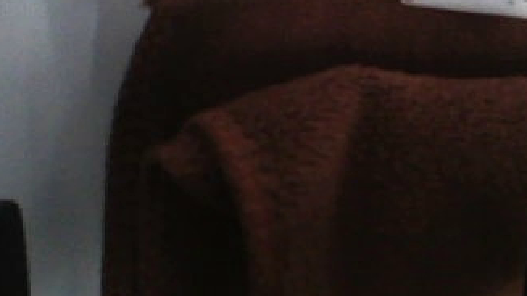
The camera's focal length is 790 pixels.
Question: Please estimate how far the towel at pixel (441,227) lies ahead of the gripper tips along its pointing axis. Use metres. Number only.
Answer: 0.006

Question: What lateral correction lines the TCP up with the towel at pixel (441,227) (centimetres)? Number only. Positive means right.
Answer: +2.6

